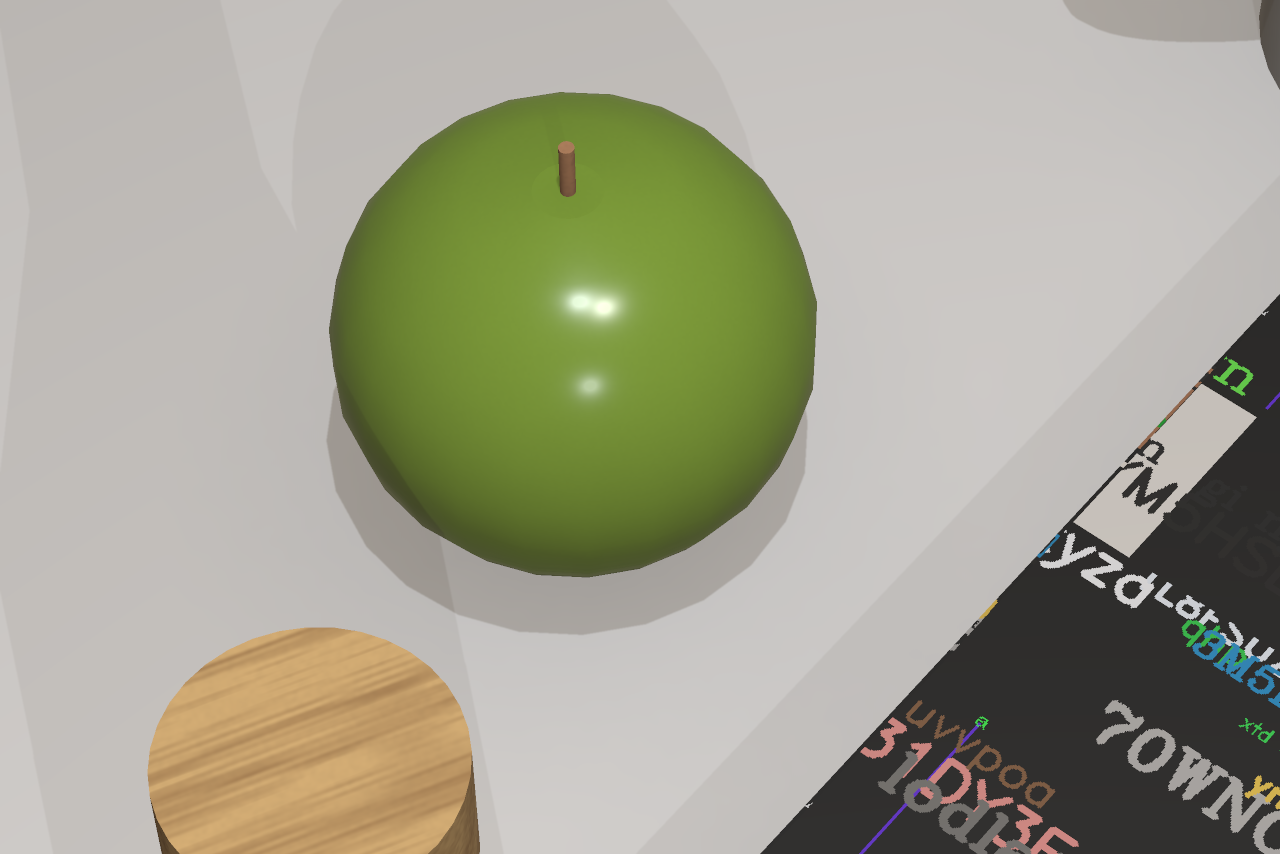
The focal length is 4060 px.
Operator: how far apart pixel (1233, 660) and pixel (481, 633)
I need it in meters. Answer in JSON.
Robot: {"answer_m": 0.122}
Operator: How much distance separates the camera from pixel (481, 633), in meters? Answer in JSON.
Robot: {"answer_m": 0.660}
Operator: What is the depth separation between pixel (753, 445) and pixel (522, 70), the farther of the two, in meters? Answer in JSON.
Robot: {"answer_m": 0.102}
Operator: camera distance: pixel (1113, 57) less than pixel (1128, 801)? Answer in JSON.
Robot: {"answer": false}
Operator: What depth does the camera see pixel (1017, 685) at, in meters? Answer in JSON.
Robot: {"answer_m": 0.624}
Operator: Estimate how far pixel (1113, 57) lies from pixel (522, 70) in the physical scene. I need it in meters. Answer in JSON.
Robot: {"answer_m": 0.107}
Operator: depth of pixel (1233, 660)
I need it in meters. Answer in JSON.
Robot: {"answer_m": 0.626}
